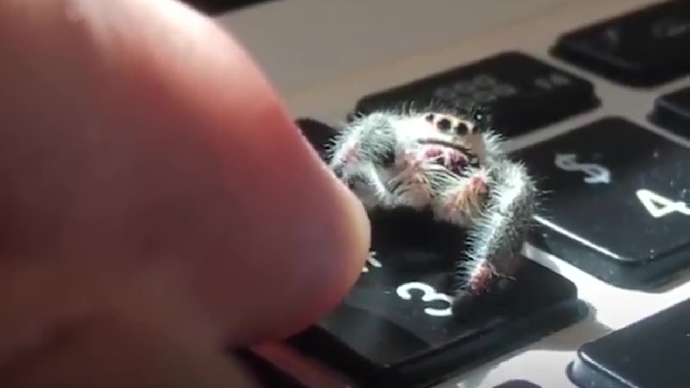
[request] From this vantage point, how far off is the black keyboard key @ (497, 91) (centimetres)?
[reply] It's 14.0 centimetres away.
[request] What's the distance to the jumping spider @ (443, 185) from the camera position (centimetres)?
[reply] Maybe 13.0 centimetres.
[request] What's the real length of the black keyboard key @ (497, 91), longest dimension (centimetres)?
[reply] 1.5 centimetres.
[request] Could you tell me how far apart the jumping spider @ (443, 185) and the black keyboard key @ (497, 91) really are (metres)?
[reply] Approximately 0.012 metres.
